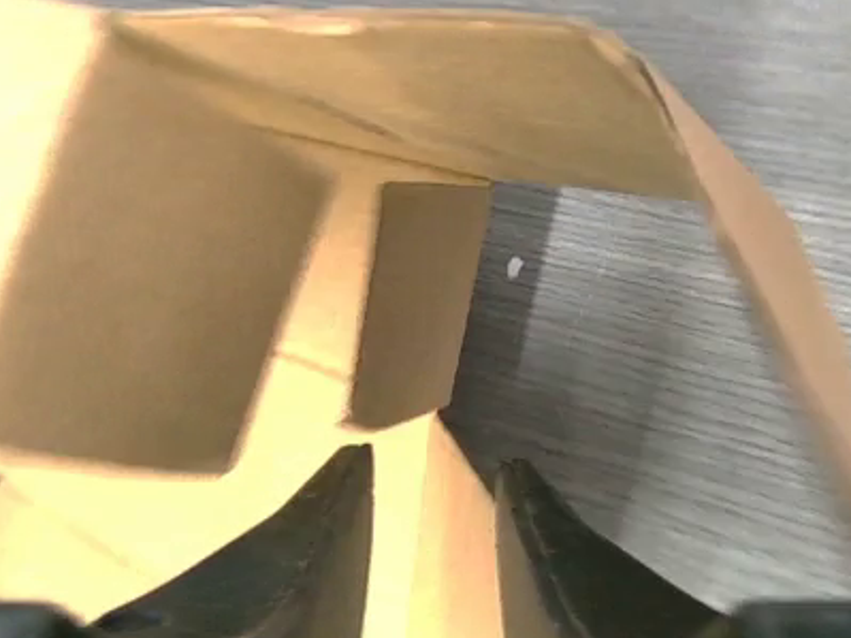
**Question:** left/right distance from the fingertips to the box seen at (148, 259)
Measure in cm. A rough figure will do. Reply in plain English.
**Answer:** With respect to the gripper tips, the lateral displacement of the box seen at (148, 259) is 3 centimetres to the left.

